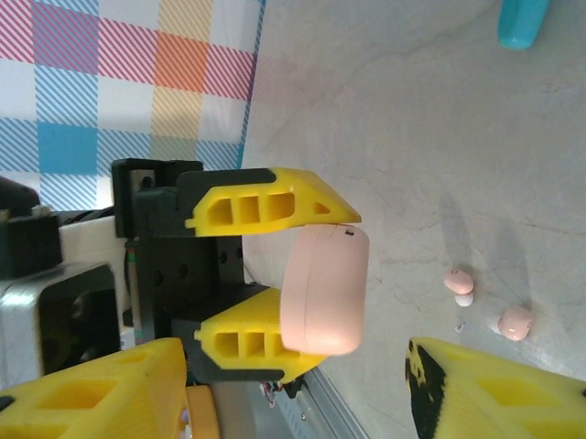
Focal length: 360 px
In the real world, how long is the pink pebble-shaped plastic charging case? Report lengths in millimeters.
It's 45mm long.
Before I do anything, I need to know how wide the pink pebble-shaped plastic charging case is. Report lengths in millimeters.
Probably around 29mm.
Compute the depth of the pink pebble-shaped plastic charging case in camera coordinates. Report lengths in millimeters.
The camera is 119mm from the pink pebble-shaped plastic charging case.
